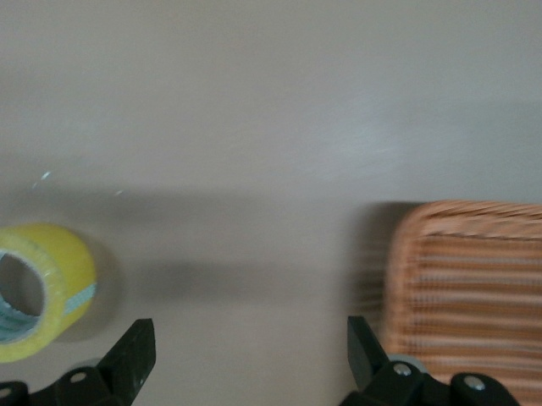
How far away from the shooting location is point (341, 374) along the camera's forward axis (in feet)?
1.032

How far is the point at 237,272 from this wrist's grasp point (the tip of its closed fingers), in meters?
0.141

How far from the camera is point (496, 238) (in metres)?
0.295

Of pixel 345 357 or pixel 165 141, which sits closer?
pixel 165 141

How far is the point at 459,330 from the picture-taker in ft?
1.013

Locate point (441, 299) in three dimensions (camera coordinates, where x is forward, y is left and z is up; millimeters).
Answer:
(305, -158, -89)

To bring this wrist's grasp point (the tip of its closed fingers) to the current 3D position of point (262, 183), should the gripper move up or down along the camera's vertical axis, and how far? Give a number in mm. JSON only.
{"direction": "up", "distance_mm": 78}

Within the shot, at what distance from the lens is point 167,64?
28.4 cm

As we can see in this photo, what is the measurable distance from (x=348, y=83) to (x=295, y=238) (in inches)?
5.79

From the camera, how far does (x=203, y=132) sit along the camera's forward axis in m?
0.290

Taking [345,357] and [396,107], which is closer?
[396,107]

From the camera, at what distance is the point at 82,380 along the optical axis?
10.1 centimetres

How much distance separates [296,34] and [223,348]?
0.295 metres

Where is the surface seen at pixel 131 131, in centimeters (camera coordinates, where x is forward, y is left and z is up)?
(28.8, 12.5, 6.4)

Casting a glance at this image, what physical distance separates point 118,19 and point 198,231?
0.195m

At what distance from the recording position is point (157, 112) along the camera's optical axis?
0.942ft

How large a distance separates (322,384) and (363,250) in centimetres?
13.7

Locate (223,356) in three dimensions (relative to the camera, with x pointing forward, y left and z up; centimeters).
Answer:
(31.0, 4.7, -14.5)

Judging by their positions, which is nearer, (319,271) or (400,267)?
(400,267)

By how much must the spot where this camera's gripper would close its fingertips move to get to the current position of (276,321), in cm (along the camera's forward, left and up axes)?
(14.5, -1.4, -5.1)

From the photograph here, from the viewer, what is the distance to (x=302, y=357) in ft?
1.024

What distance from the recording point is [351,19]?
0.284 m

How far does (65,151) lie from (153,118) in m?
0.084

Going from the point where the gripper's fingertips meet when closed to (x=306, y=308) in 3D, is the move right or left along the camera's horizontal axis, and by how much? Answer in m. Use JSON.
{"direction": "right", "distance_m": 0.042}

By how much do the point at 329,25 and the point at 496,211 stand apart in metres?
0.208
